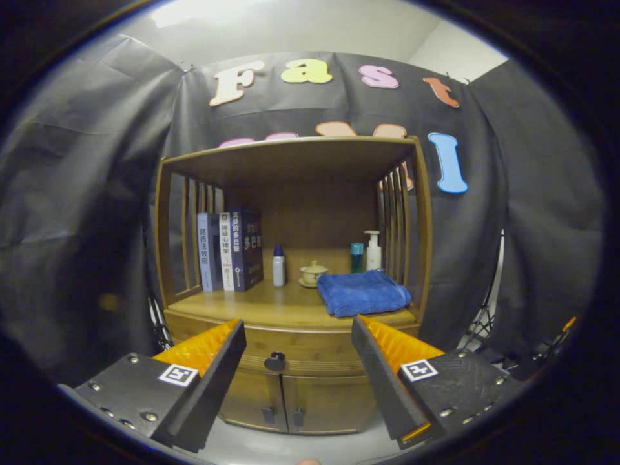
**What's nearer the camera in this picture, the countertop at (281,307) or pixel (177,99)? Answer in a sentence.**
Comparing the countertop at (281,307) and pixel (177,99), the smaller distance from the camera belongs to the countertop at (281,307).

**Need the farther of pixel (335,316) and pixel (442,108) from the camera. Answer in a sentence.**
Between pixel (335,316) and pixel (442,108), the object deeper in the scene is pixel (442,108).

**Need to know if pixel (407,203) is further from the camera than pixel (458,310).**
No.

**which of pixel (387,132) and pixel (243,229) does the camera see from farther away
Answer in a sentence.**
Of pixel (387,132) and pixel (243,229), the camera is farther from pixel (387,132).

